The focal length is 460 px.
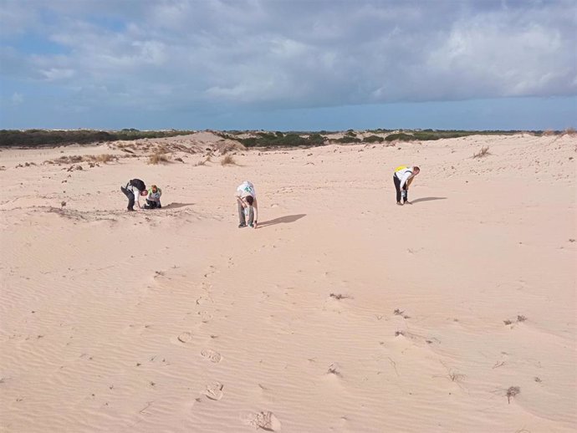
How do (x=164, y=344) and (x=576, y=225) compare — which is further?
(x=576, y=225)

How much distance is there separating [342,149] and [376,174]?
12.5 m

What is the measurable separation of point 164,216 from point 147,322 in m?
6.11

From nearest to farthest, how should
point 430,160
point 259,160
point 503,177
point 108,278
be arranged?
point 108,278
point 503,177
point 430,160
point 259,160

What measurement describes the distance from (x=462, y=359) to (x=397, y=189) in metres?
8.54

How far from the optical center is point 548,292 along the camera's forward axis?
6242 millimetres

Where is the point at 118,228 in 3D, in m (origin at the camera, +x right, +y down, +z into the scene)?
(-4.02, 0.29, 10.91)

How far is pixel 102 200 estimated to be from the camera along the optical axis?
51.4ft

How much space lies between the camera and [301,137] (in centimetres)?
5072

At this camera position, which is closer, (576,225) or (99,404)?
(99,404)

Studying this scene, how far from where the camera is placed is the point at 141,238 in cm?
1043

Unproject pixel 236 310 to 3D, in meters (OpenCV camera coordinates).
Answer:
(-0.71, 1.28, 6.30)

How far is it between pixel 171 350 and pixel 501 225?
8.05m

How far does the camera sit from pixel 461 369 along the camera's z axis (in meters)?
4.34

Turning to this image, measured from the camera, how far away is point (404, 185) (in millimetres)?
12492

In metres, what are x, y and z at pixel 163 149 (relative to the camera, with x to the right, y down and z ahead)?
(-9.14, -4.92, 33.81)

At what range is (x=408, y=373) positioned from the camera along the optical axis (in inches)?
171

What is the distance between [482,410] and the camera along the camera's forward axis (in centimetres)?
372

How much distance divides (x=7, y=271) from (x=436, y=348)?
7515 millimetres

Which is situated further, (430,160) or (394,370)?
(430,160)

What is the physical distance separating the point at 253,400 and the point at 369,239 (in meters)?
6.02

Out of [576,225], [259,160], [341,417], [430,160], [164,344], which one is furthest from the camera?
[259,160]

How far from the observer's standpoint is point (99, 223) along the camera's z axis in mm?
10977
